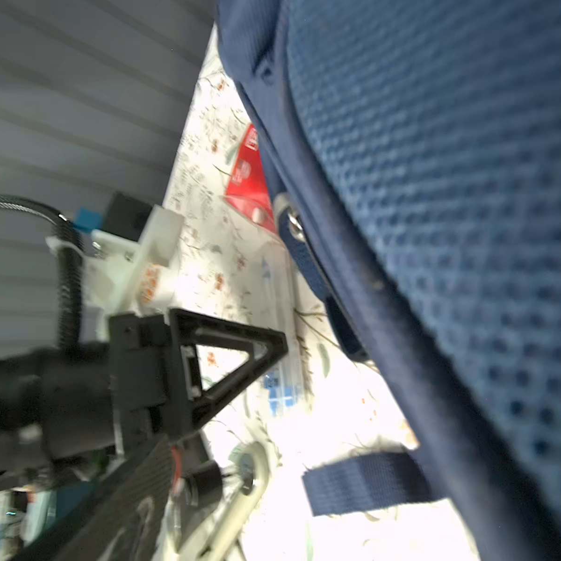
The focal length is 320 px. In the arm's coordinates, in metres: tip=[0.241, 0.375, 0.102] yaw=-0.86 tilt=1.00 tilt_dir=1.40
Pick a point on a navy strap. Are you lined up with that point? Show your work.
Navy strap: pixel (379, 480)
Where the gripper would land if lowered straight down: (316, 452)
Gap right in the picture ≈ -0.032 m (measured in the arm's xy plane; from this camera angle, the point appears right of the landing spot)
Gap up in the picture ≈ -0.032 m
Picture right, in the arm's axes = (cos(yaw), sin(yaw)) = (cos(-0.86), sin(-0.86)) = (0.652, -0.758)
Picture up, in the arm's axes = (-sin(yaw), cos(yaw)) = (0.758, 0.652)
Move = gap right × picture right + gap up × picture up = -0.032 × (0.652, -0.758) + (-0.032) × (0.758, 0.652) = (-0.045, 0.003) m
Goal = tip + move = (0.241, 0.375) + (-0.045, 0.003) = (0.196, 0.378) m
Distance to move = √((-0.045)² + 0.003²) = 0.045 m
Lined up (within 0.02 m)? 0.045 ≥ 0.02, so no
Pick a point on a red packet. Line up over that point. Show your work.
Red packet: pixel (246, 191)
Where the gripper would land if lowered straight down: (316, 452)
Gap right in the picture ≈ -0.166 m
Gap up in the picture ≈ 0.168 m
Picture right, in the arm's axes = (cos(yaw), sin(yaw)) = (cos(-0.86), sin(-0.86)) = (0.652, -0.758)
Picture up, in the arm's axes = (-sin(yaw), cos(yaw)) = (0.758, 0.652)
Move = gap right × picture right + gap up × picture up = -0.166 × (0.652, -0.758) + 0.168 × (0.758, 0.652) = (0.019, 0.235) m
Goal = tip + move = (0.241, 0.375) + (0.019, 0.235) = (0.260, 0.610) m
Distance to move = √(0.019² + 0.235²) = 0.236 m
Lined up before moving (within 0.02 m)? 0.236 ≥ 0.02, so no
